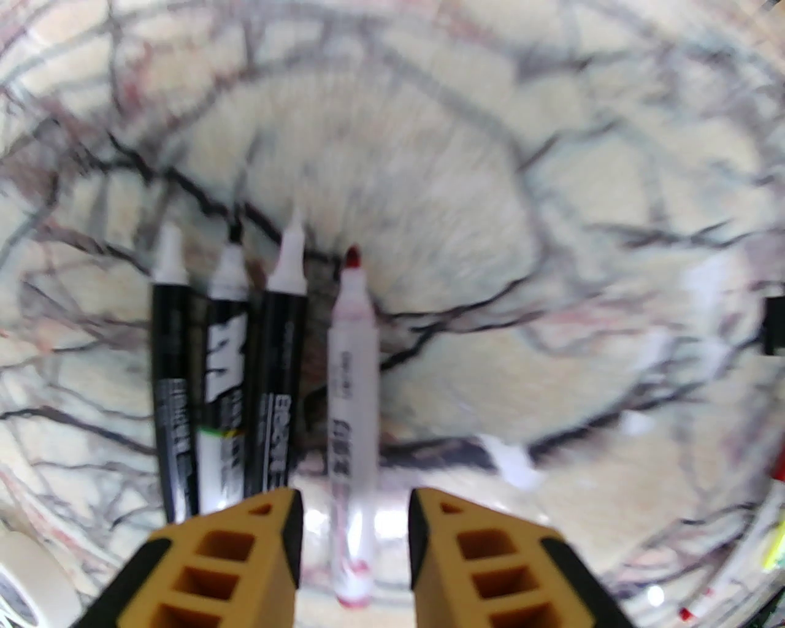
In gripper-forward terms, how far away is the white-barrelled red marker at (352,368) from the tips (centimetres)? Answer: 3.8 centimetres
